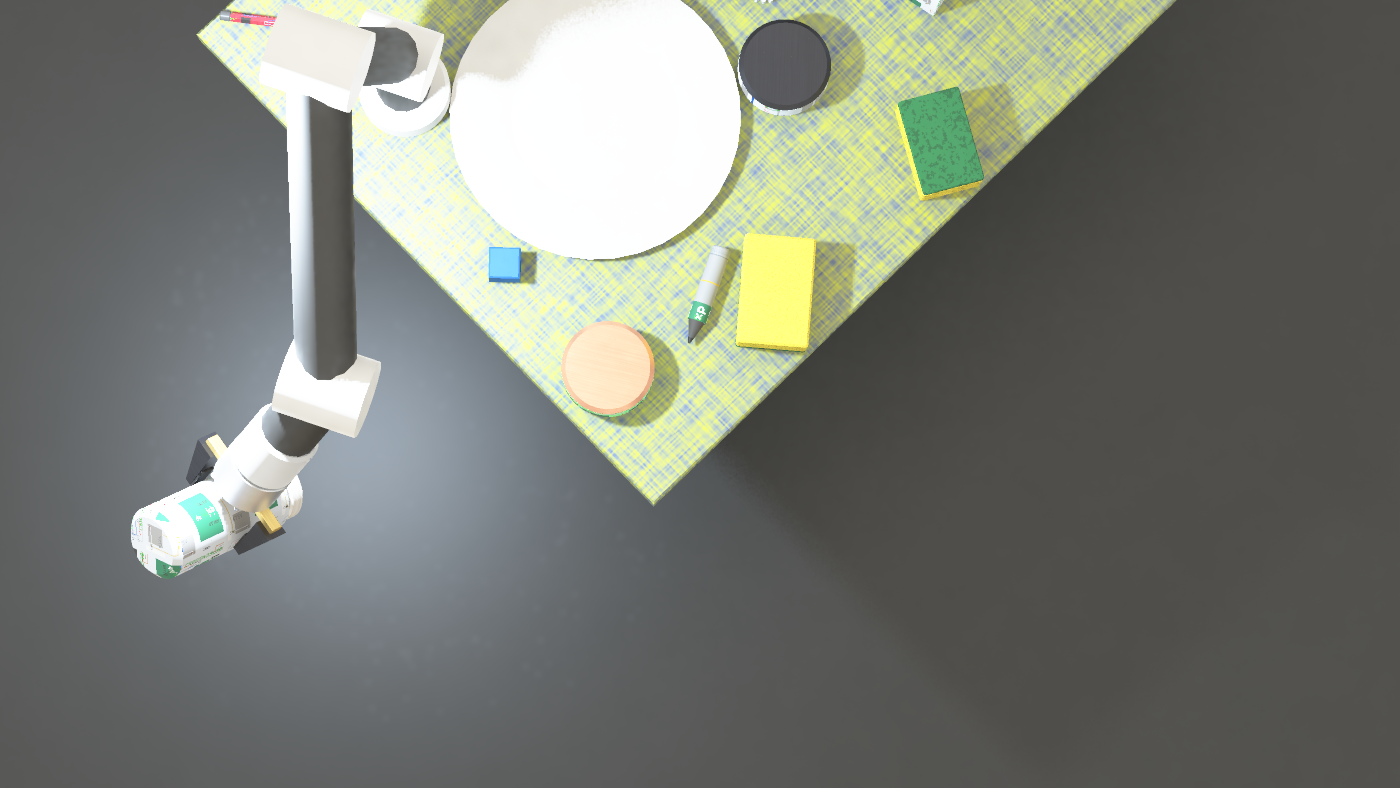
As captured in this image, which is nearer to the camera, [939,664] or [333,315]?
[333,315]

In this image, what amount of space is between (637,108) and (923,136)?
0.265 meters

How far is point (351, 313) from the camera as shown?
8.664ft

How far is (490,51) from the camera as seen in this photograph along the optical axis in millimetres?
3123

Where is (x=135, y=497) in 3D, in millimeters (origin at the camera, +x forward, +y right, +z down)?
(3703, -617, 113)

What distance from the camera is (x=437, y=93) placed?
309.4 centimetres

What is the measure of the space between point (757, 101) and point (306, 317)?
0.632 m

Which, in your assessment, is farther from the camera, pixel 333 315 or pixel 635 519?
pixel 635 519

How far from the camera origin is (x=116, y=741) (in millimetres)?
3673

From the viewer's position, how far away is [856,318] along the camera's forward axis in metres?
3.747

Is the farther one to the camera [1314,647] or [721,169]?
[1314,647]

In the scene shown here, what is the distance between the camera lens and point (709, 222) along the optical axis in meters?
3.123

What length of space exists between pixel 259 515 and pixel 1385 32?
5.247 feet

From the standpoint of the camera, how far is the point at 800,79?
310.5 cm

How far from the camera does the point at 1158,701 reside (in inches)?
146.03

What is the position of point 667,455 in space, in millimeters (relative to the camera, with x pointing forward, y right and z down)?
(3099, -30, 56)

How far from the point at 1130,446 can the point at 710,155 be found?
0.824m
